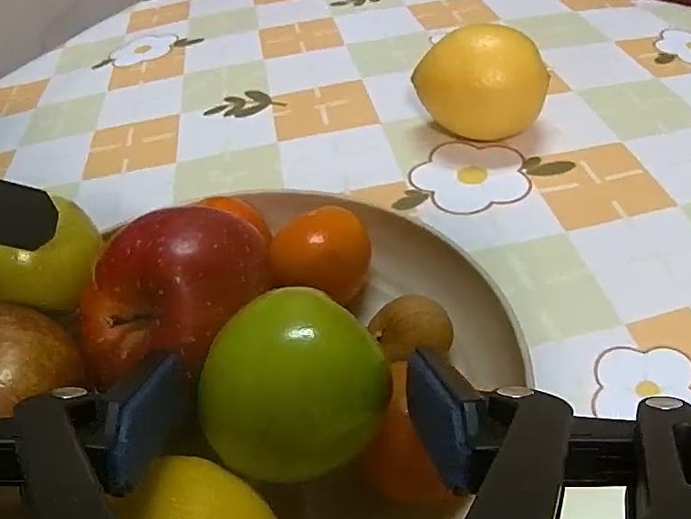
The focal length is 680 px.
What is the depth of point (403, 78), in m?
0.395
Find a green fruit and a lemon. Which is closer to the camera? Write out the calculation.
Green fruit: at (296, 381), depth ≈ 12.3 cm
Lemon: at (484, 79), depth ≈ 29.5 cm
Compare the depths: 12.3 < 29.5
Answer: green fruit
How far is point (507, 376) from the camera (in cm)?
18.9
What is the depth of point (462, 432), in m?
0.099
